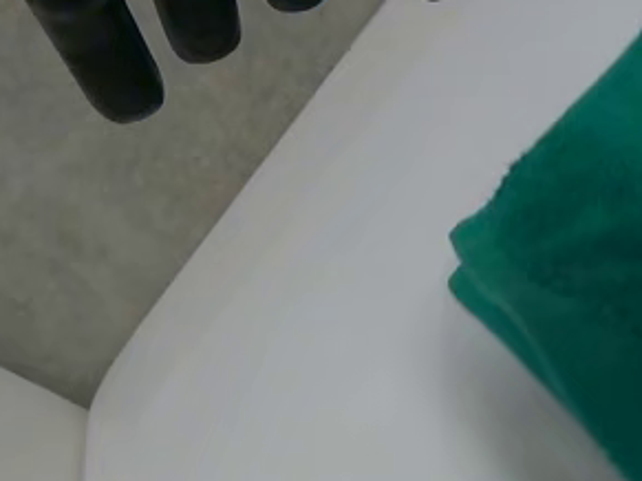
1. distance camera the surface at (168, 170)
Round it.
The depth is 69 centimeters.
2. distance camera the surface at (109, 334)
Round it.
The depth is 72 centimeters.
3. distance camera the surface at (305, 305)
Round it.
The depth is 45 centimeters.
